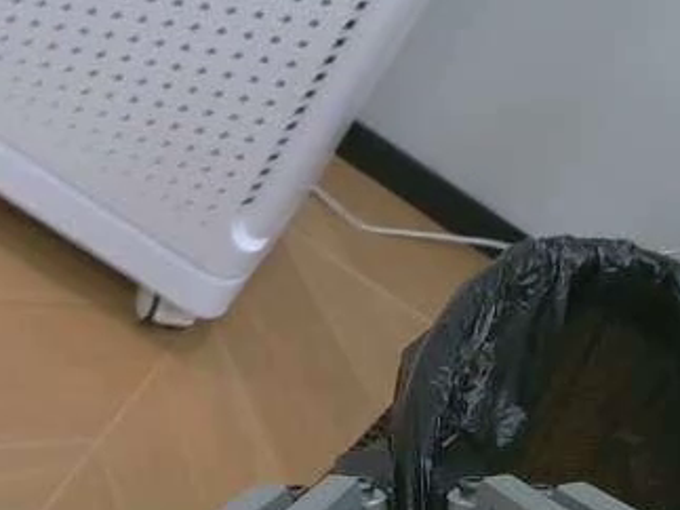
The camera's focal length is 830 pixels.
- How long would a straight line from the point at (83, 169) to the point at (302, 226) be?
A. 9.8 inches B. 14.4 inches
- B.
- I'd like the distance from the camera to the point at (22, 142).
A. 24.9 inches B. 36.8 inches C. 54.4 inches
- A.
- How much more remote from the camera is the point at (380, 298) than the point at (22, 47)?
A. 13.2 inches B. 89.1 inches C. 25.0 inches D. 47.2 inches
- A.
